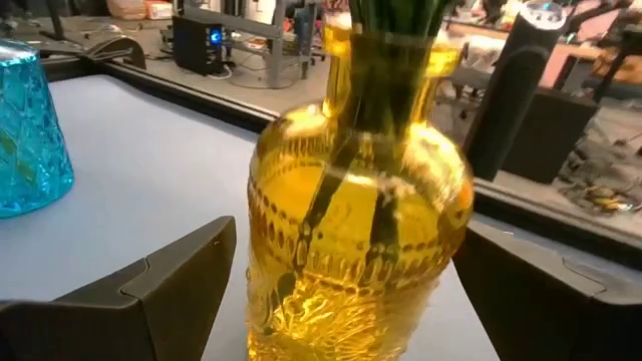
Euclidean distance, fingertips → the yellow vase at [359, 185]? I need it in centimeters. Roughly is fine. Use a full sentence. Measured from the fingertips, the yellow vase at [359, 185] is 4 centimeters away.
